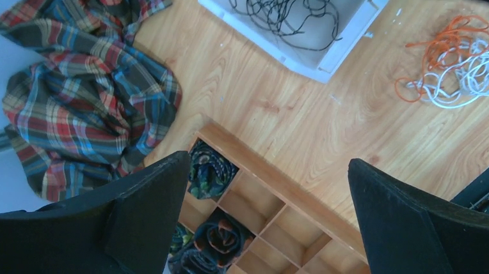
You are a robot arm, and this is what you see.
Sideways, where's the wooden organiser at <306, 242> compared to the fingertips?
6.4 cm to the right

Determine the axial distance between the fingertips and the wooden organiser at <306, 242>.
approximately 6.5 cm

